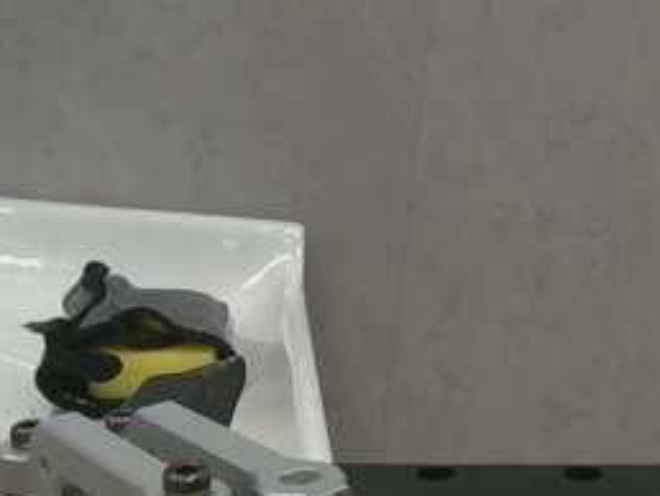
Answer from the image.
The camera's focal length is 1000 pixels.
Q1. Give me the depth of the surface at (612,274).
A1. Roughly 786 mm.

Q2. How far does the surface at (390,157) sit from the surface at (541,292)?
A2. Roughly 163 mm.

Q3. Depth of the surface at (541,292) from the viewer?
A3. The depth is 784 mm.

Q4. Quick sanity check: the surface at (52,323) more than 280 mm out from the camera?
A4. yes

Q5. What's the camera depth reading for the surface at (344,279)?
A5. 770 mm from the camera.

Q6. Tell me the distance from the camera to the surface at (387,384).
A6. About 790 mm.

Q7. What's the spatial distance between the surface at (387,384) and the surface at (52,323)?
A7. Approximately 317 mm.

